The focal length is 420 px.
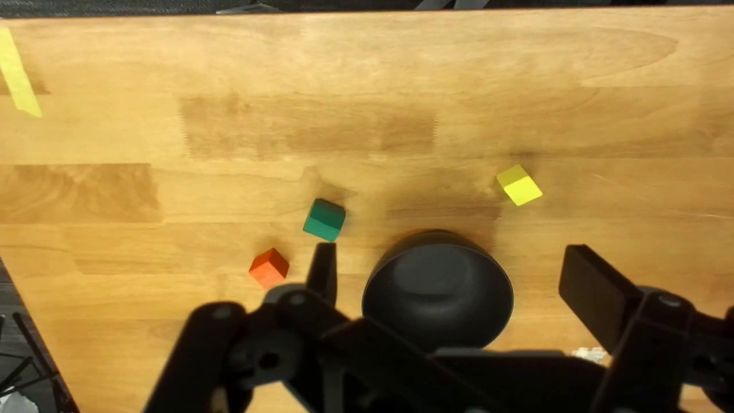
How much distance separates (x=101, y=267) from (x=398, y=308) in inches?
15.26

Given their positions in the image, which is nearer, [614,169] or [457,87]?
[457,87]

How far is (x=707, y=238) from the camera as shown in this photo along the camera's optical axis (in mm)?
499

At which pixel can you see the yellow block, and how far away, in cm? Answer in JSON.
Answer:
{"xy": [519, 184], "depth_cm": 44.1}

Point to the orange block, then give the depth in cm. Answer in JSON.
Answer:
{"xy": [269, 268], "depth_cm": 50.3}

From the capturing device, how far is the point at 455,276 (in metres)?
0.53

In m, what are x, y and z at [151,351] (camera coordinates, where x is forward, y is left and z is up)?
(0.616, 0.319, -0.209)

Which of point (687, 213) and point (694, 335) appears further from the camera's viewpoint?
point (687, 213)

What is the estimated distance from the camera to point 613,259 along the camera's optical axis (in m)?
0.52

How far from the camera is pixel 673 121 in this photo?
1.435ft

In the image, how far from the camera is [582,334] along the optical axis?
573mm

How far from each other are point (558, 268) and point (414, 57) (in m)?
0.31

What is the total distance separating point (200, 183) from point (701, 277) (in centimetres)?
62.2

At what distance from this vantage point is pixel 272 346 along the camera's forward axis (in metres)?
0.11

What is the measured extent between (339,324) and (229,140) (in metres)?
0.40

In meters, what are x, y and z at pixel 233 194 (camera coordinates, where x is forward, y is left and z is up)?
(0.490, 0.158, 0.018)

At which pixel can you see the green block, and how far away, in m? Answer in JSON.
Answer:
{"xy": [325, 220], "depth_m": 0.463}

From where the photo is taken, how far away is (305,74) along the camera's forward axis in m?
0.43

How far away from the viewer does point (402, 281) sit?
1.763 ft

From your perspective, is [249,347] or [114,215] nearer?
[249,347]
